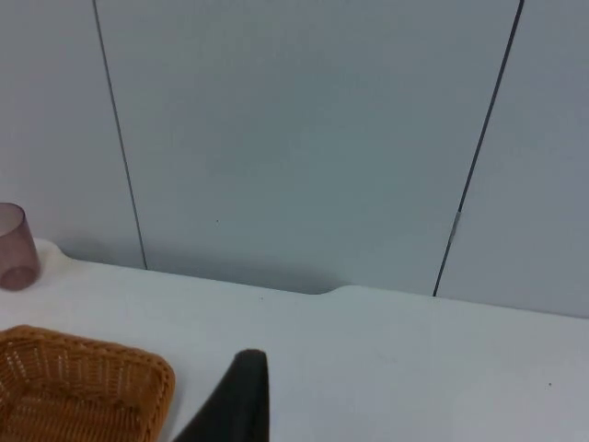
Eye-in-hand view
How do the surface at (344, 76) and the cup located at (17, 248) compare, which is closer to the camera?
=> the surface at (344, 76)
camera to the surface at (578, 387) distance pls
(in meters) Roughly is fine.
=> approximately 0.65 meters
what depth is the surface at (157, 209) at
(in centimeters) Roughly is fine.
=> approximately 73 centimeters
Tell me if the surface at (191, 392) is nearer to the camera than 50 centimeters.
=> no
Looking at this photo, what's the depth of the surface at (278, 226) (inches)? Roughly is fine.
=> approximately 28 inches
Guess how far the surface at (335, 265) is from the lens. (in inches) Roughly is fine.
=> approximately 29 inches
